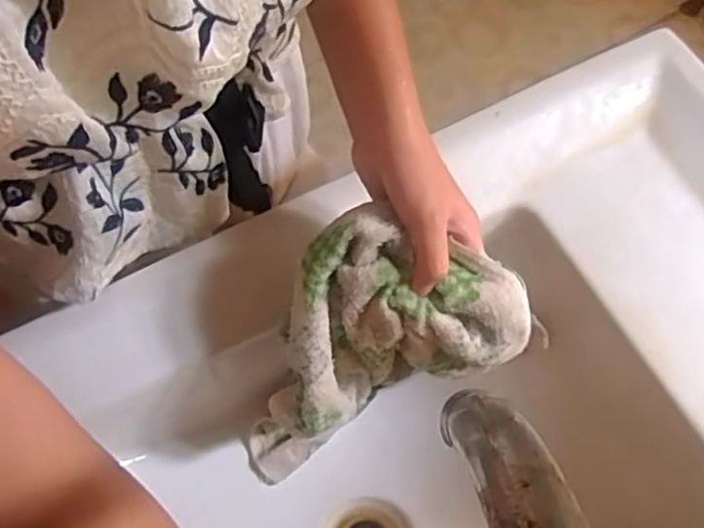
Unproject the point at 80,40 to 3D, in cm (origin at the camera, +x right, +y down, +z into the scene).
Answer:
(-10.9, -9.0, 26.2)

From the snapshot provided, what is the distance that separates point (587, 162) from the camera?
513mm

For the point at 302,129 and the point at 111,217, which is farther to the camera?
the point at 302,129

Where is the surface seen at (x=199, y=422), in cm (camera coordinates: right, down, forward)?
(-12.7, 13.2, 54.6)

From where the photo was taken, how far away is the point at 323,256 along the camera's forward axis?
1.273 ft

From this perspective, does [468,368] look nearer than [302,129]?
Yes

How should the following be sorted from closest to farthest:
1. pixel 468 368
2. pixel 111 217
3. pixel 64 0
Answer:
1. pixel 64 0
2. pixel 111 217
3. pixel 468 368

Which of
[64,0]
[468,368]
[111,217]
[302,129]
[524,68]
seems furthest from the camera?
[524,68]

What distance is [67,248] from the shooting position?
42.4cm

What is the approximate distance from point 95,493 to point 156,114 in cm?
17.6

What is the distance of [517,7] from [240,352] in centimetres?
133.9

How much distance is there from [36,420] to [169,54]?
6.41 inches

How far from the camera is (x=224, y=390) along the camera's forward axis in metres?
0.56

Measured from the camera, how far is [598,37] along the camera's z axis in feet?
4.97

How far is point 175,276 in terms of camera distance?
1.501 ft

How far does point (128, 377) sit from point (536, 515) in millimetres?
354

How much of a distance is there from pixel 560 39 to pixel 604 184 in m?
1.16

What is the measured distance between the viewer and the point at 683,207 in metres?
0.50

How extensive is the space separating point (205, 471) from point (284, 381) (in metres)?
0.10

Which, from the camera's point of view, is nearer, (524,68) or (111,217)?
(111,217)

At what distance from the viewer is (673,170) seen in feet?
1.68

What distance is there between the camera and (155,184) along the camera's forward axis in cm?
43.8

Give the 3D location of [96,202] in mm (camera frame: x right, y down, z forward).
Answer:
(-155, -37, 396)
